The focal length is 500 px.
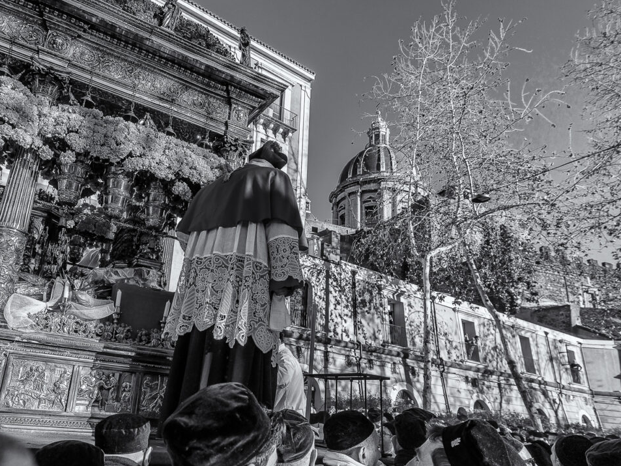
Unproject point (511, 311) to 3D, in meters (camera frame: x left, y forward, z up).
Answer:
(-11.19, 27.35, -4.36)

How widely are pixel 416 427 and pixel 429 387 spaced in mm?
11910

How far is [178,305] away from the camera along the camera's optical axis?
4.60 m

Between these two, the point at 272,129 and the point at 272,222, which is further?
the point at 272,129

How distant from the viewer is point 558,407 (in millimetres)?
28867

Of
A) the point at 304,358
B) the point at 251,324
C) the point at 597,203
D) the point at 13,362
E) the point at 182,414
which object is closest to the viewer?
the point at 182,414

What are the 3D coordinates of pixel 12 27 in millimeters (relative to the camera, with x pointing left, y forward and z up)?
(3751, 6483, 2591)

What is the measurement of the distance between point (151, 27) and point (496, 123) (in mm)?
12391

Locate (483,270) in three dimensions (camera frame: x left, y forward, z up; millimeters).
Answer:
(-7542, 21412, -1643)

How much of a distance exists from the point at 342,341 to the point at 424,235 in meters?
5.49

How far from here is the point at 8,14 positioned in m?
6.49

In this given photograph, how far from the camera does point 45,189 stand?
947cm

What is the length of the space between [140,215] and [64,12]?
3019 mm

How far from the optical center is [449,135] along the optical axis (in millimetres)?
16617

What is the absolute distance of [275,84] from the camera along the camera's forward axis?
321 inches

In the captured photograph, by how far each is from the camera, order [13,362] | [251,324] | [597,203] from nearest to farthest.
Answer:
[251,324] < [13,362] < [597,203]

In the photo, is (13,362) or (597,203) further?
(597,203)

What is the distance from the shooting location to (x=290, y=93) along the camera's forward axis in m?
23.2

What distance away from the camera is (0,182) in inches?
368

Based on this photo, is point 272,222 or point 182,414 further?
point 272,222

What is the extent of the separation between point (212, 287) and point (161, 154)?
3337 mm

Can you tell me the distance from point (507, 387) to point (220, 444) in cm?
2830

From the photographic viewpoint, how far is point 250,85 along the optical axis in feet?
26.1
